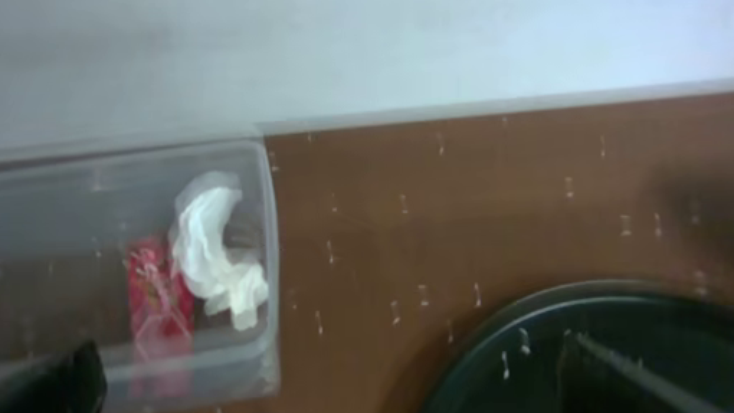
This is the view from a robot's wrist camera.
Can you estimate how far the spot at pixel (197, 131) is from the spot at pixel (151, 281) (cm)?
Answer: approx. 21.4 cm
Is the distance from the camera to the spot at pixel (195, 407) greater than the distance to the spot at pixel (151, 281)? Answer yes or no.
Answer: no
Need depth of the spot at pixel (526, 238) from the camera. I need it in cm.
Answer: approx. 42.0 cm
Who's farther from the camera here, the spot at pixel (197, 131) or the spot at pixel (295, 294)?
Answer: the spot at pixel (197, 131)
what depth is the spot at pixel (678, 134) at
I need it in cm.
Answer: approx. 50.5 cm
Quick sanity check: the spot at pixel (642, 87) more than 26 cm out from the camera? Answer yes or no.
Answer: yes
